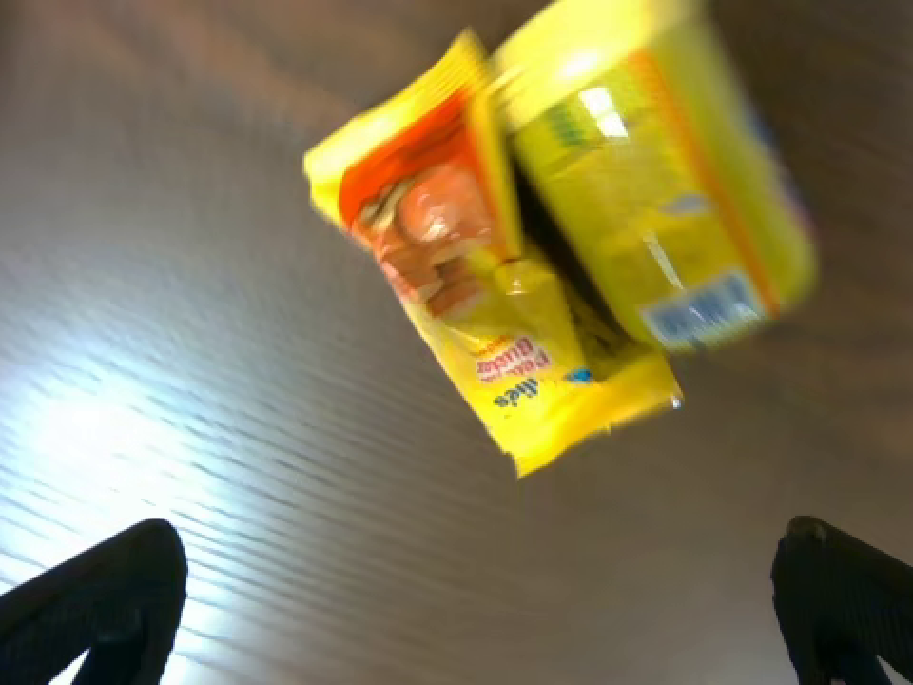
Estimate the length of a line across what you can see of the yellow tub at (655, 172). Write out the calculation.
Actual size ≈ 5.2 cm
Edge pixels: (557, 215), (752, 116)
Apparent size = √((752 - 557)² + (215 - 116)²) = 219 px
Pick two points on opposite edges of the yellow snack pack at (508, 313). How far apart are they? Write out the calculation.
Actual size ≈ 10.7 cm
Edge pixels: (385, 103), (582, 438)
Apparent size = √((582 - 385)² + (438 - 103)²) = 389 px
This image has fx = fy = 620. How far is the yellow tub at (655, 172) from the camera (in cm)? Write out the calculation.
Depth = focal length × actual size / apparent size = 620 × 5.2 / 219 = 14.7 cm
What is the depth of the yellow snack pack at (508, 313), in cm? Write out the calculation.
Depth = focal length × actual size / apparent size = 620 × 10.7 / 389 = 17.1 cm
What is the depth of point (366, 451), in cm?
20.3
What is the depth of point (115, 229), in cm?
18.3
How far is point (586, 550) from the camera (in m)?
0.219
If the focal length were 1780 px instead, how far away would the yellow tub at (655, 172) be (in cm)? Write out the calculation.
Depth = focal length × actual size / apparent size = 1780 × 5.2 / 219 = 42.3 cm
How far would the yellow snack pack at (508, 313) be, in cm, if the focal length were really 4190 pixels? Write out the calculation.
Depth = focal length × actual size / apparent size = 4190 × 10.7 / 389 = 115.3 cm
